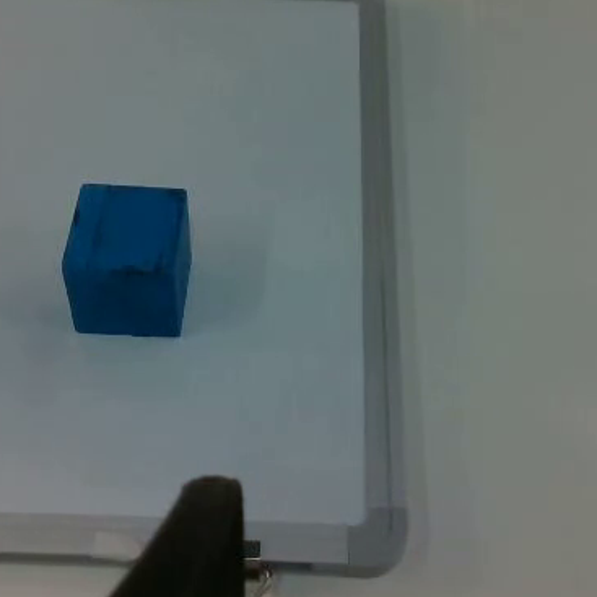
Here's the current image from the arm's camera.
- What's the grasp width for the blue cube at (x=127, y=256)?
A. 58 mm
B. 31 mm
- A.
